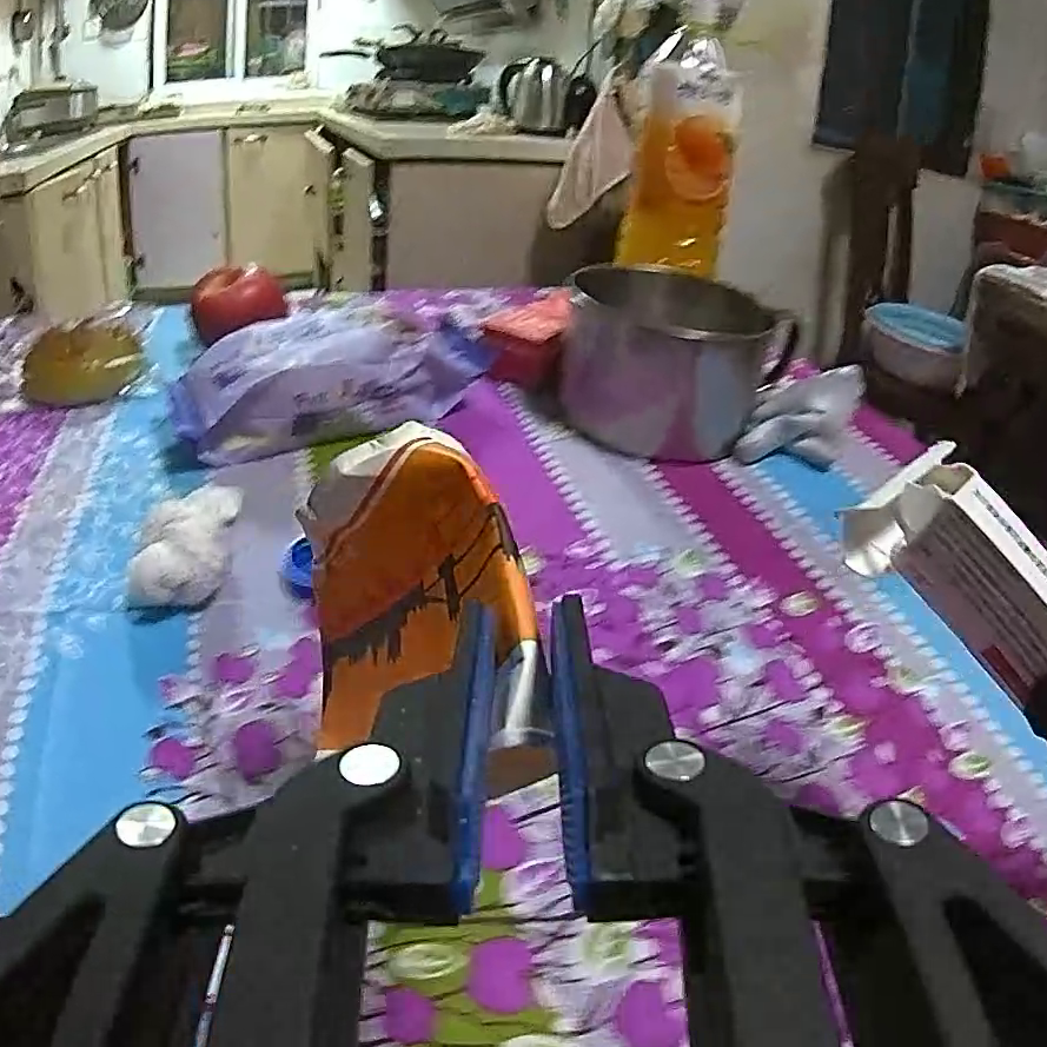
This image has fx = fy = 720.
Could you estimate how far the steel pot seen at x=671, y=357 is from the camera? I'd say 409 mm.
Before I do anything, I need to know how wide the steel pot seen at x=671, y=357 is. It measures about 127 mm.
